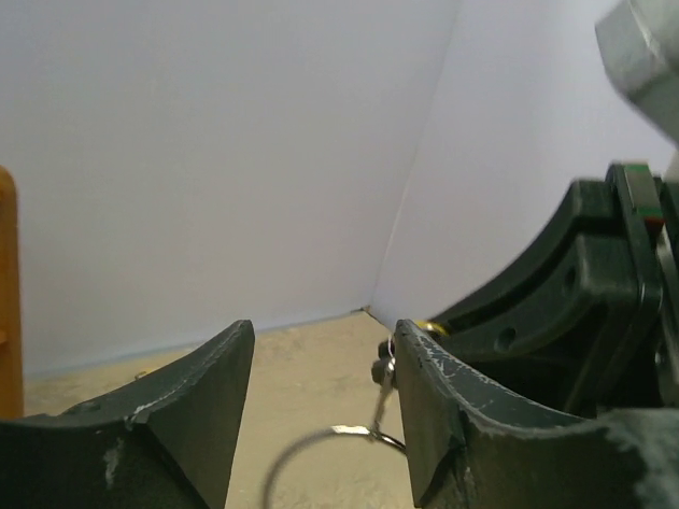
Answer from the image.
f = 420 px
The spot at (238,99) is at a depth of 23.6 in.
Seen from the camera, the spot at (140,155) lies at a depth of 21.6 in.
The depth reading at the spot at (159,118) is 21.5 in.
